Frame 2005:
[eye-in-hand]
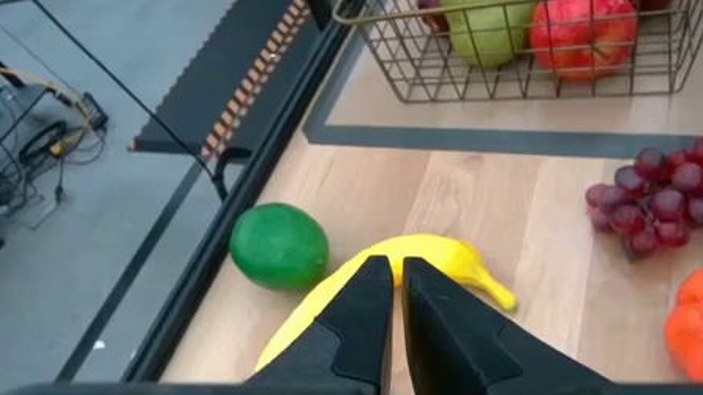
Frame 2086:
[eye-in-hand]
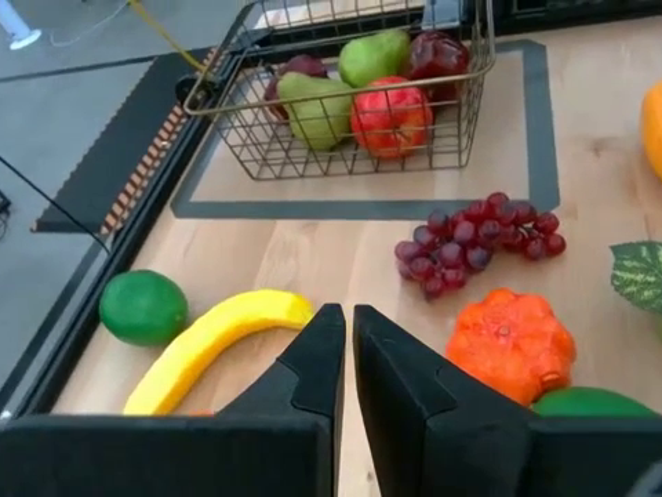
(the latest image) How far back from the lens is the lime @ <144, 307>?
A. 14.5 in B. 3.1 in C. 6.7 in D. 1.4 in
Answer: A
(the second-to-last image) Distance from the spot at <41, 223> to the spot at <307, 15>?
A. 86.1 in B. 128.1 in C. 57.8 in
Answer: C
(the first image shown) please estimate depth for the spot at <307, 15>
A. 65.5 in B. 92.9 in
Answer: B
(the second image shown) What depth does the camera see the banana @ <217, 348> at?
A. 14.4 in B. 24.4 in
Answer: A
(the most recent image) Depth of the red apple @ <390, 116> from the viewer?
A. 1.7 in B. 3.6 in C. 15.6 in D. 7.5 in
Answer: C
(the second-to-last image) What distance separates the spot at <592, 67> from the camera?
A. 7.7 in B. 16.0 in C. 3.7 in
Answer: B
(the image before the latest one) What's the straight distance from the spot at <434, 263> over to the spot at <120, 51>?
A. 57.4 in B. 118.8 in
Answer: B
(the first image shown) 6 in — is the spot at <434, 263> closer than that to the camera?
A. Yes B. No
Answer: B
